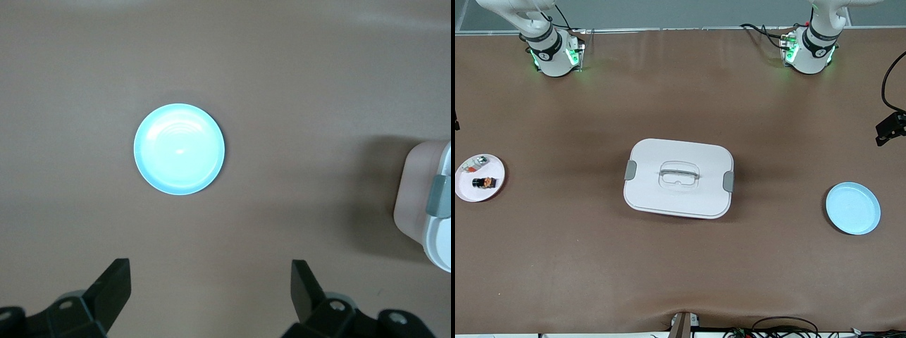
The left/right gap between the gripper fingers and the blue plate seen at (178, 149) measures 9.2 cm to the left.
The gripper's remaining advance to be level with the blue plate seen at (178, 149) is 40.8 cm.
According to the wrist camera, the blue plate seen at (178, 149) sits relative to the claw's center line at 7.3 cm up.
